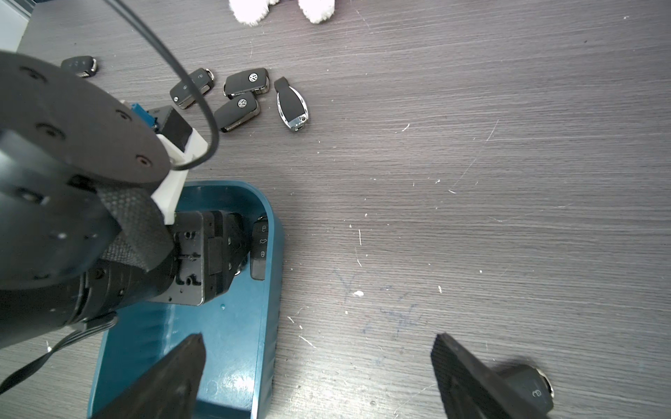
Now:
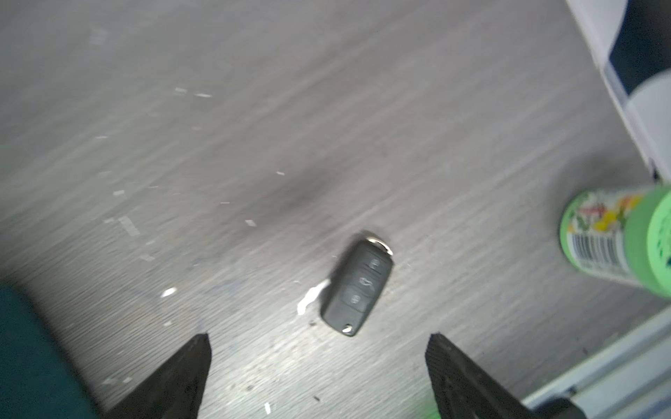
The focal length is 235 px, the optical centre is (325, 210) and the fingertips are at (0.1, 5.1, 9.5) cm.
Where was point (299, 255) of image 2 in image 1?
[465, 337]
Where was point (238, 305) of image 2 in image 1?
[399, 337]
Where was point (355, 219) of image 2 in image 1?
[527, 345]
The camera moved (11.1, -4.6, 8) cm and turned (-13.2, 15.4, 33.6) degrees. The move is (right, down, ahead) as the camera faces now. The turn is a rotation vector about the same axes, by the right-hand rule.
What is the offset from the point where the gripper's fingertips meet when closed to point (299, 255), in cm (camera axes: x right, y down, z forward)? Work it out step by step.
Match in image 1: (465, 337)
Lens distortion: small
Without the rotation = (465, 337) rotated by (13.2, -15.4, -33.6) degrees = (411, 202)
Disparity in x = 411 - 299 = 112 px
Pixels from centre = 411 - 325 = 86 px
Depth = (focal length × move right - pixels from centre × move ahead) / disparity = (235 × 11.1 - 86 × 8) / 112 = (2608.5 - 688) / 112 = 1920.5 / 112 = 17.1 cm
Right of the camera ≈ -1.9 cm
Down from the camera ≈ 3.1 cm
From the fingertips = (right, down, depth) - fingertips = (-1.9, 3.1, 17.1) - (0.1, 5.1, 9.5) = (-2.0, -2.0, 7.6) cm
If I closed now, would that point be between the fingertips? no
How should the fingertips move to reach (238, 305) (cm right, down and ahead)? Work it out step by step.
Match in image 1: (399, 337)
Lens distortion: small
Without the rotation = (399, 337) rotated by (13.2, -15.4, -33.6) degrees = (369, 235)
Disparity in x = 369 - 238 = 131 px
Pixels from centre = 369 - 325 = 44 px
Depth = (focal length × move right - pixels from centre × move ahead) / disparity = (235 × 11.1 - 44 × 8) / 131 = (2608.5 - 352) / 131 = 2256.5 / 131 = 17.2 cm
Right of the camera ≈ -6.4 cm
Down from the camera ≈ 6.5 cm
From the fingertips = (right, down, depth) - fingertips = (-6.4, 6.5, 17.2) - (0.1, 5.1, 9.5) = (-6.5, 1.4, 7.7) cm
If I closed now, would that point be between the fingertips? no
